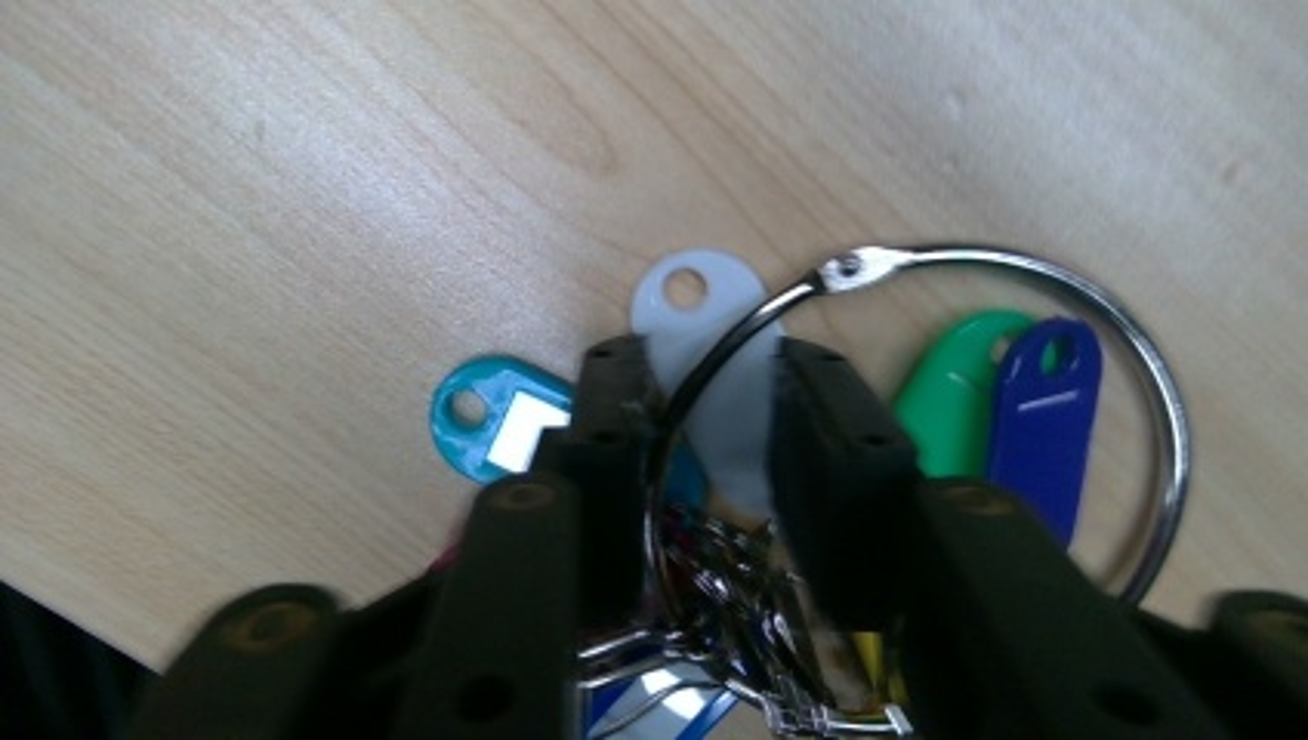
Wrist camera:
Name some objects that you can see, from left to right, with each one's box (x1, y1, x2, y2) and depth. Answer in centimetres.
teal plastic key tag: [429, 355, 571, 484], 11.3 cm
white plastic key tag: [632, 250, 784, 518], 10.9 cm
green plastic key tag: [895, 308, 1033, 478], 10.4 cm
blue plastic key tag: [987, 318, 1101, 546], 10.1 cm

